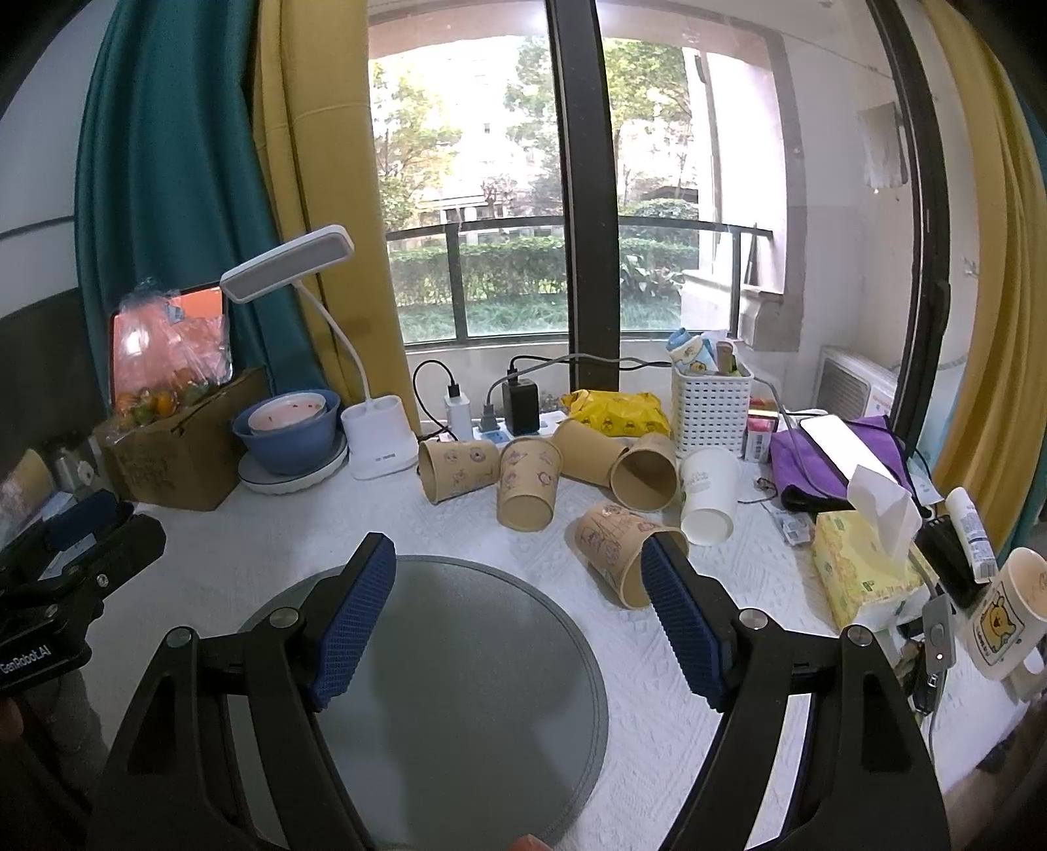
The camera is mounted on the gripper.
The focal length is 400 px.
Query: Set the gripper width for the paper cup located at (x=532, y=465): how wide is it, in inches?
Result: 2.2 inches.
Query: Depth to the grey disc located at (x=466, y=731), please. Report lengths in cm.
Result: 20.2 centimetres.
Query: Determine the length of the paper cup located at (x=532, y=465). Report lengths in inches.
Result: 3.8 inches.
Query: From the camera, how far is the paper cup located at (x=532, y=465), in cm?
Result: 39.1 centimetres.
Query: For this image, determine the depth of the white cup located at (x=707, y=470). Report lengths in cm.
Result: 34.6 centimetres.
